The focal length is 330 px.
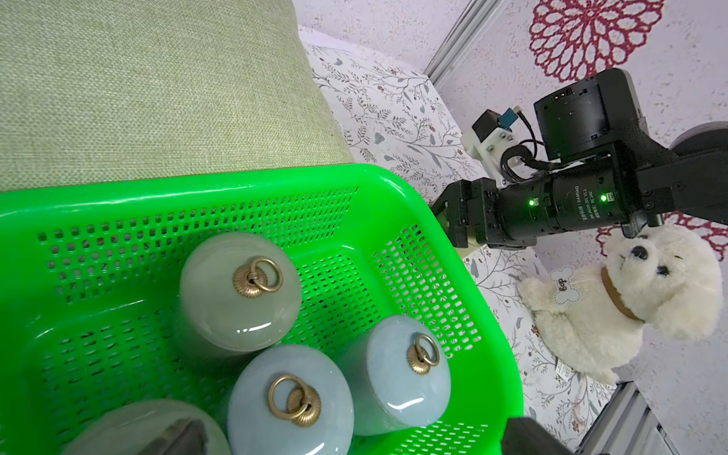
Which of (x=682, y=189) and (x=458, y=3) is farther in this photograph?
(x=458, y=3)

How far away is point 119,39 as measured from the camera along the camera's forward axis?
8.25 inches

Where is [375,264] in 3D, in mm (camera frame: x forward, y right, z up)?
(388, 13, -41)

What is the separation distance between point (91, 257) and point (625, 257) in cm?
57.1

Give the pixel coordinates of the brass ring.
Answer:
[293, 401]

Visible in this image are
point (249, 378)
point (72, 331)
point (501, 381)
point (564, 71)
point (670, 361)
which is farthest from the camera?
point (564, 71)

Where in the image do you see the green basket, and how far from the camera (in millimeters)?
[219, 182], 237 millimeters

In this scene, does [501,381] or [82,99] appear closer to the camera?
[82,99]

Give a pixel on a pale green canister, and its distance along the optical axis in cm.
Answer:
(81, 447), 14.0 cm

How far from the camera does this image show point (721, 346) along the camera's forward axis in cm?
51.7

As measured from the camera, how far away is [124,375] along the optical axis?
22.6cm

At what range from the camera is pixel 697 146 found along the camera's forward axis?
0.812 feet

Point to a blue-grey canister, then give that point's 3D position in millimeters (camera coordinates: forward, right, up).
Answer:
(291, 452), at (173, -39, -114)

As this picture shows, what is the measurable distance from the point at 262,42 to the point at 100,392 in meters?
0.27

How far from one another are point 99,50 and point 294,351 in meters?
0.20

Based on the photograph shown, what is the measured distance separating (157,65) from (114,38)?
24 millimetres

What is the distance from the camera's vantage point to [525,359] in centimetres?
46.7

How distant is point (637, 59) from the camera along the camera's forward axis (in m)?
0.57

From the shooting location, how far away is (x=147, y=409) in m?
0.16

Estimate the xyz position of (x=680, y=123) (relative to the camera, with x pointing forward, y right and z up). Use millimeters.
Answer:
(537, 502, 153)

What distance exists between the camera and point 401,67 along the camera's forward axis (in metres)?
0.72
